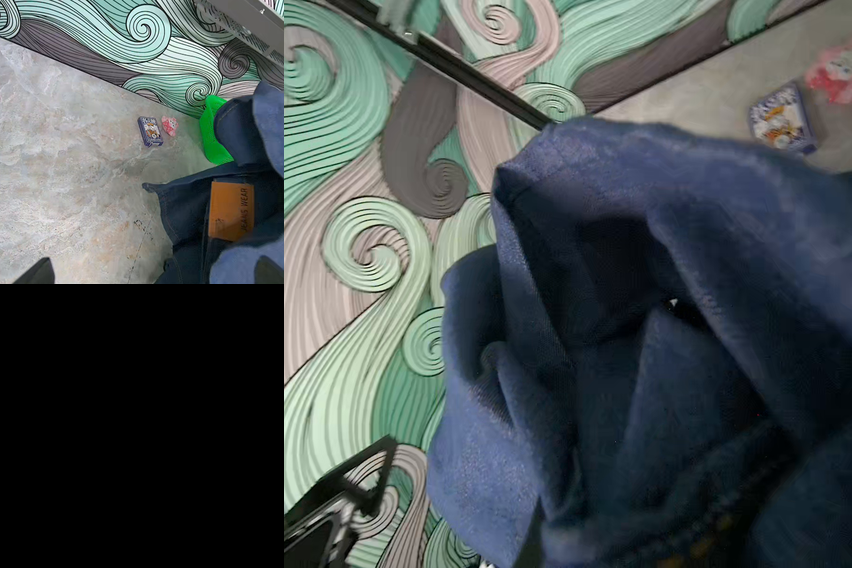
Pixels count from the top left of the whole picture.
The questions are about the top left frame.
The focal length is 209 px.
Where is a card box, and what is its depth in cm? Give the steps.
Pixel: (151, 131)
Endpoints: (146, 116), (155, 146)
Size in the image = sqrt((155 - 146)**2 + (146 - 116)**2) = 31 px
Real size ~ 9.6 cm
Distance = focal length * real size / size in the image = 209 * 9.6 / 31 = 64.7 cm
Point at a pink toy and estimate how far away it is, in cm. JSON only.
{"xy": [170, 125], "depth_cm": 66.8}
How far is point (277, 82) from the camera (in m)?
0.766
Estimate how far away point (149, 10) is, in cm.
57.1
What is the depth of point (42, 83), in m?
0.556
